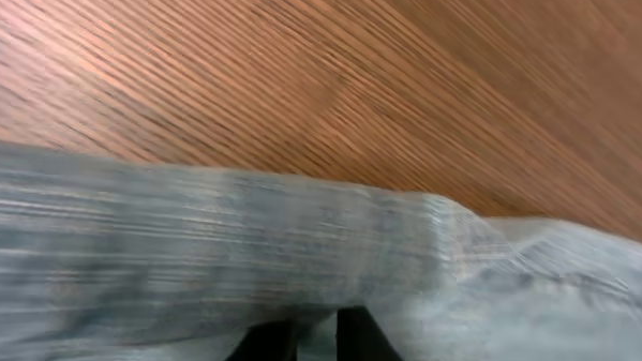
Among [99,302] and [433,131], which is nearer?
[99,302]

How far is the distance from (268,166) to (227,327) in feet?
0.16

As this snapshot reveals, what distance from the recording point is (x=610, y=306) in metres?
0.16

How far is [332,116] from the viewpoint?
11.5cm

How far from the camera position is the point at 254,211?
0.10 metres

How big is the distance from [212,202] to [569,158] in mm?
155

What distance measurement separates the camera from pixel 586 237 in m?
0.15

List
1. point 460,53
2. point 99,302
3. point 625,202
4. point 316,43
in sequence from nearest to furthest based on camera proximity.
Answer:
point 99,302 → point 316,43 → point 460,53 → point 625,202

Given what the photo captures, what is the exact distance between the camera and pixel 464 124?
0.441 ft

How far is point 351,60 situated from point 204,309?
9.1 centimetres

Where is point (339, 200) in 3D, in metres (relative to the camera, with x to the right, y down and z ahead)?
(0.006, 0.007, 0.113)

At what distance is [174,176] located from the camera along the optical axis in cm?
9.6

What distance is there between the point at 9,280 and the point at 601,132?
23.0cm

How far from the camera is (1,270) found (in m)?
0.08

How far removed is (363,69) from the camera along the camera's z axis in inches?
4.69

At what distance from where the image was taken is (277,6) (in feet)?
0.36

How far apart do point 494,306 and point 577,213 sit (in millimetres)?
63

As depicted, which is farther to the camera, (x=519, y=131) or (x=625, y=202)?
(x=625, y=202)

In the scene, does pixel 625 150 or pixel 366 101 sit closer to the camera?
pixel 366 101

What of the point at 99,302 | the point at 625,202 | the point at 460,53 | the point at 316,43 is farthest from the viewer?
the point at 625,202

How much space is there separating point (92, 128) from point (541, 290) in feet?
0.56

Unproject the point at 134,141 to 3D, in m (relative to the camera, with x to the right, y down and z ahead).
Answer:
(-0.050, -0.010, 0.094)

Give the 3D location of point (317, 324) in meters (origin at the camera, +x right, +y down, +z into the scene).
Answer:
(-0.001, 0.045, 0.109)
